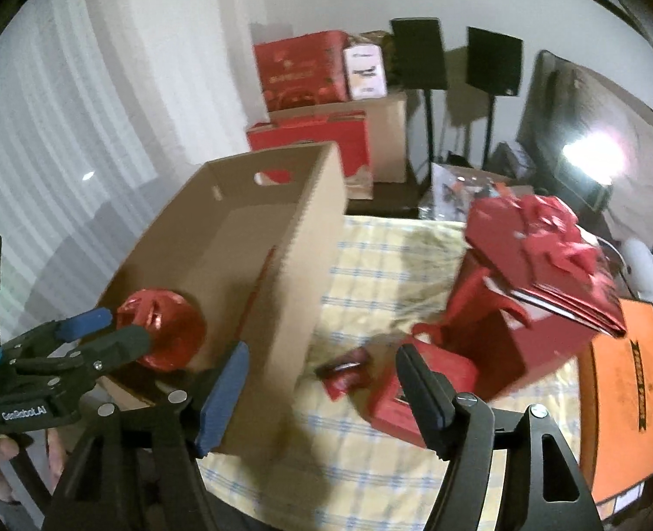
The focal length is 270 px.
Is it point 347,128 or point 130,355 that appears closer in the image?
point 130,355

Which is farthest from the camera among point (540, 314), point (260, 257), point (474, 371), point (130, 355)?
point (260, 257)

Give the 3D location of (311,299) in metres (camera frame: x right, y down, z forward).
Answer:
(-0.016, 0.036, 0.278)

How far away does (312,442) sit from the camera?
211 mm

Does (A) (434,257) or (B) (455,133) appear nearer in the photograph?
(A) (434,257)

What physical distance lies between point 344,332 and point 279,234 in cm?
19.7

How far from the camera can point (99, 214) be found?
1.196 feet

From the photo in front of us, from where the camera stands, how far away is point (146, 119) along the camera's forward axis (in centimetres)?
33.3

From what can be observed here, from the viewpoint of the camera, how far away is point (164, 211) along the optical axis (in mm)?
334

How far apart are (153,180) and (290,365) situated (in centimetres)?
43.7

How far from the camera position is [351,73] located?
577 mm

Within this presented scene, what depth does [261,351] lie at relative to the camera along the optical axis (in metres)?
0.18

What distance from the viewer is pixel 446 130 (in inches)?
35.83

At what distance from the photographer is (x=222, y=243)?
42.5cm

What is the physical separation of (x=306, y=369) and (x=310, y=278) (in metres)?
0.10

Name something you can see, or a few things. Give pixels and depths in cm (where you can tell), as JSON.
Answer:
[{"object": "red gift bag", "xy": [502, 342], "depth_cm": 16.4}, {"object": "flat red box", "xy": [446, 363], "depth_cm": 18.5}, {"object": "orange box", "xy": [624, 403]}]

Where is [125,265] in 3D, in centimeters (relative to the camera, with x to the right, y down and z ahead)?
(-25.9, -0.2, 27.2)

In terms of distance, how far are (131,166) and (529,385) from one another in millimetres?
667
